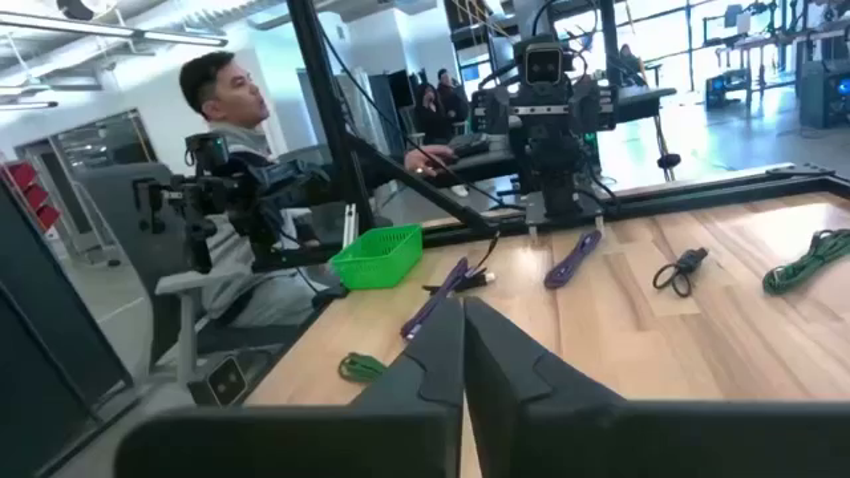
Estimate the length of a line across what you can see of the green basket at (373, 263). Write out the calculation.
Actual span ≈ 15.4 cm
Edge pixels: (331, 263), (421, 254)
Span in the image = sqrt((421 - 331)^2 + (263 - 254)^2) = 90 px
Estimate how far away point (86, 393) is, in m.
2.17
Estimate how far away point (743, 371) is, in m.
0.33
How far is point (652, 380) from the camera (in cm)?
34.7
